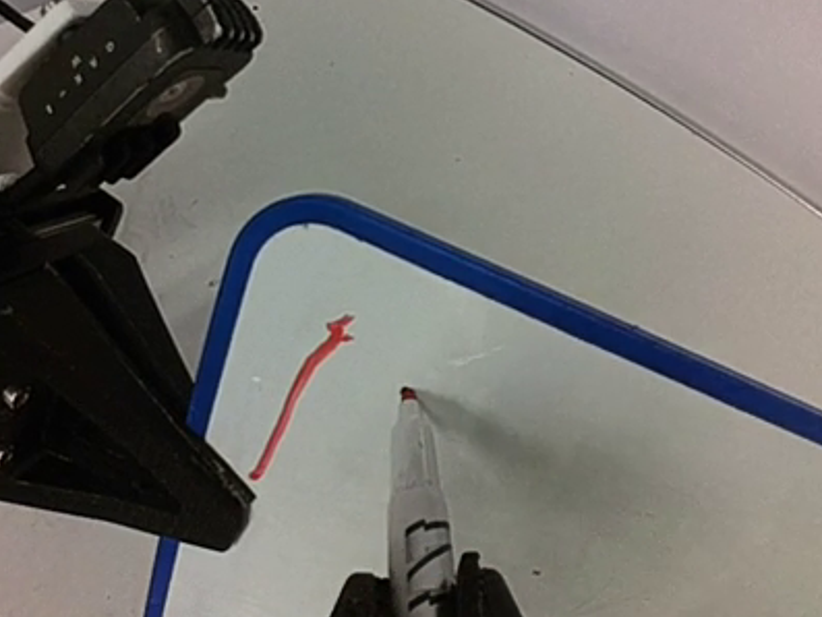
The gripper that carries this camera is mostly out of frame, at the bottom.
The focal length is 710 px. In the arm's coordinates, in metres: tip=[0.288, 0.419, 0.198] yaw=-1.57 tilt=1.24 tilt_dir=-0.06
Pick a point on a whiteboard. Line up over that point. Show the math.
Whiteboard: at (746, 553)
Where the gripper would land: (436, 600)
Error right in the picture: about 0.071 m
Error up in the picture: about 0.015 m
Picture right, in the arm's axes = (cos(yaw), sin(yaw)) = (cos(-1.57), sin(-1.57)) = (0.001, -1.000)
Picture up, in the arm's axes = (-sin(yaw), cos(yaw)) = (1.000, 0.001)
Move = error right * picture right + error up * picture up = 0.071 * (0.001, -1.000) + 0.015 * (1.000, 0.001) = (0.015, -0.071) m
New position = tip + move = (0.288, 0.419) + (0.015, -0.071) = (0.303, 0.348) m
Distance to move = sqrt(0.015^2 + (-0.071)^2) = 0.073 m
Already lined up (within 0.02 m)? 0.073 >= 0.02, so no
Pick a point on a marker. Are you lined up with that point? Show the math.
Marker: at (423, 522)
Where the gripper would land: (436, 600)
Error right in the picture: about -0.002 m
Error up in the picture: about 0.012 m
Picture right, in the arm's axes = (cos(yaw), sin(yaw)) = (cos(-1.57), sin(-1.57)) = (0.001, -1.000)
Picture up, in the arm's axes = (-sin(yaw), cos(yaw)) = (1.000, 0.001)
Move = error right * picture right + error up * picture up = -0.002 * (0.001, -1.000) + 0.012 * (1.000, 0.001) = (0.012, 0.002) m
New position = tip + move = (0.288, 0.419) + (0.012, 0.002) = (0.300, 0.421) m
Distance to move = sqrt(0.012^2 + 0.002^2) = 0.012 m
Lined up (within 0.02 m)? 0.012 < 0.02, so yes
